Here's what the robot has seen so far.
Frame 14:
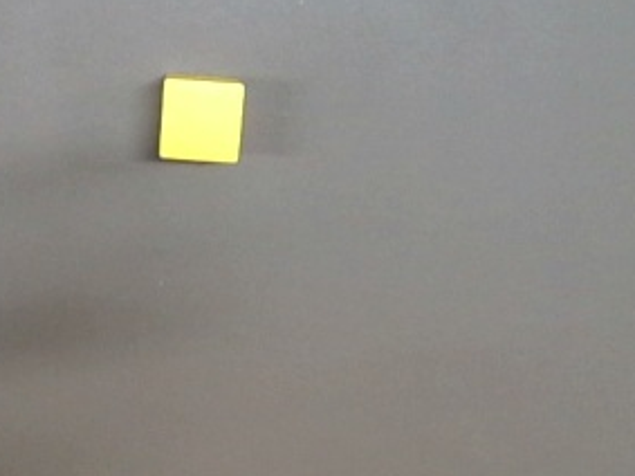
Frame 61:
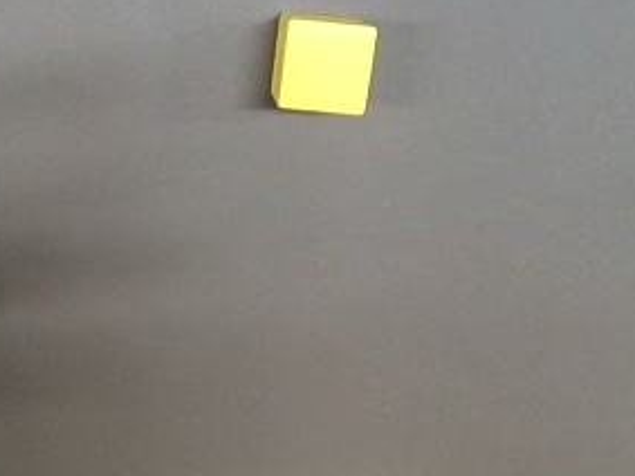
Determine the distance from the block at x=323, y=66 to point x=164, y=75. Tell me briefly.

Straight-line distance, the block at x=323, y=66 to point x=164, y=75: 0.100 meters.

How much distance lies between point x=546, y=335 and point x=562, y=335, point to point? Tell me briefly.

The straight-line distance between point x=546, y=335 and point x=562, y=335 is 0.011 meters.

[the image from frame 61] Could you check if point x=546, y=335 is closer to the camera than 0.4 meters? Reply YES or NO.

NO

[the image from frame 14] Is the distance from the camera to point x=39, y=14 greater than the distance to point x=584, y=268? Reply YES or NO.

NO

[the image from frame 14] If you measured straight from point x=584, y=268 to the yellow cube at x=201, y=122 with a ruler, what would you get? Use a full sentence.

The yellow cube at x=201, y=122 lies at a distance from point x=584, y=268 of about 0.296 meters.

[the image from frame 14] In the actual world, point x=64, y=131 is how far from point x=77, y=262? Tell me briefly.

The distance from point x=64, y=131 to point x=77, y=262 is 0.090 meters.

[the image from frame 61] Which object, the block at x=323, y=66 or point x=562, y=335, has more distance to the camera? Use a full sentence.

Measured from the camera, the farther of the block at x=323, y=66 and point x=562, y=335 is point x=562, y=335.

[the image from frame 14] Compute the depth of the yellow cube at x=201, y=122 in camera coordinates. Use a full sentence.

The camera is separated from the yellow cube at x=201, y=122 by 0.532 meters.

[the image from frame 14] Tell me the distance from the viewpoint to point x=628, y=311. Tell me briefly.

The depth at point x=628, y=311 is 0.657 meters.

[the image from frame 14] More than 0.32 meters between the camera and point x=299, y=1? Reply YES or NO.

YES

